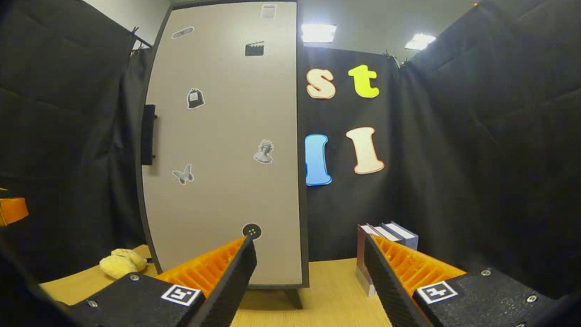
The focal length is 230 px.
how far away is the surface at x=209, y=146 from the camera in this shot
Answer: 45.1 cm
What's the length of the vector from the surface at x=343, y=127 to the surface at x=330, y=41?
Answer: 220.0 cm
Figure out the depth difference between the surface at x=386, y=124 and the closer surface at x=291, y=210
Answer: 72.1 cm
